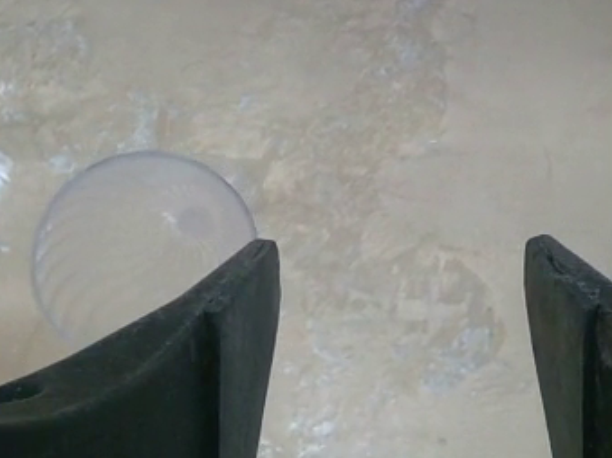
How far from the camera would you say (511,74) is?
39.0 centimetres

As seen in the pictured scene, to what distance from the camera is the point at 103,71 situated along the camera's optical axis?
0.378 meters

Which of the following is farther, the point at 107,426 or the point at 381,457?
the point at 381,457

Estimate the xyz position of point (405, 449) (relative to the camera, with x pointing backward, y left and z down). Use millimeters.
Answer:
(-405, -56, 124)

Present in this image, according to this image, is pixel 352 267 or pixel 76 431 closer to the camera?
pixel 76 431

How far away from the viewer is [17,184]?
38.1cm

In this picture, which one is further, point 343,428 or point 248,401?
point 343,428

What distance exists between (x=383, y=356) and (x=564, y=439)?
0.954 ft

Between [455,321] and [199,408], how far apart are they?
1.054 feet

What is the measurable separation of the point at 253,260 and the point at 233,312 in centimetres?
1.9

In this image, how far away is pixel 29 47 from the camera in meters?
0.375

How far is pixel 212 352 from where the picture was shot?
10.1 cm

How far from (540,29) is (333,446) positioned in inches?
10.36

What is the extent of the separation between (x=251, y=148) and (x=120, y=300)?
4.18 inches

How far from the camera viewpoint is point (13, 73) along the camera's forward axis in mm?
376

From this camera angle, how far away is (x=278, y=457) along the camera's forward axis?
0.401 metres

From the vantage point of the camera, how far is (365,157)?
1.279ft

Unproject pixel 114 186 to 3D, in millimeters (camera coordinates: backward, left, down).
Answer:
(-387, 99, -23)

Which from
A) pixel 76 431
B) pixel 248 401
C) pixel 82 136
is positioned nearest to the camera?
pixel 76 431

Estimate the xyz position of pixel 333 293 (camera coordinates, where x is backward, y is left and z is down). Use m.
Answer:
(-0.395, -0.016, 0.035)

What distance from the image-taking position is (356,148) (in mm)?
389

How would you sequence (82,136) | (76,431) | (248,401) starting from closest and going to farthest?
(76,431) → (248,401) → (82,136)

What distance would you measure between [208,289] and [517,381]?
12.97 inches
